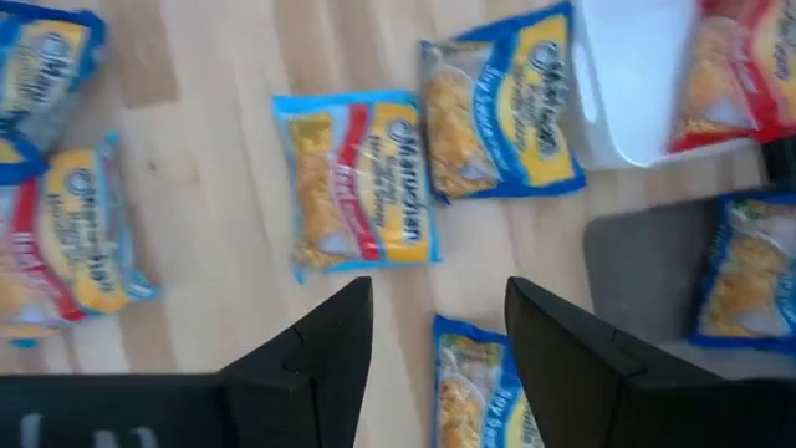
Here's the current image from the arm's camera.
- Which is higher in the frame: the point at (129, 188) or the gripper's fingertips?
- The point at (129, 188)
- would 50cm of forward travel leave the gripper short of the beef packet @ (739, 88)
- No
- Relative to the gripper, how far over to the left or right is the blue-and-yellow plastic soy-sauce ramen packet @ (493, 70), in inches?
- Right by 2.2in
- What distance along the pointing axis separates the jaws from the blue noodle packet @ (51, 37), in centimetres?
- About 21.7cm
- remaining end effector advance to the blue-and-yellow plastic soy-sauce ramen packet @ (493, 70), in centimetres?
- About 22.7cm
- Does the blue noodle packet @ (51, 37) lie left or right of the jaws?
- Left
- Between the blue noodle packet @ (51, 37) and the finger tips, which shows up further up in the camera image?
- The blue noodle packet @ (51, 37)
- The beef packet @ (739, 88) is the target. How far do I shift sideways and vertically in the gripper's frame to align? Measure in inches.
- Right by 9.6in and up by 1.9in
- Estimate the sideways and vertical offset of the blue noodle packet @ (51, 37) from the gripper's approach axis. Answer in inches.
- Left by 10.3in and up by 3.2in
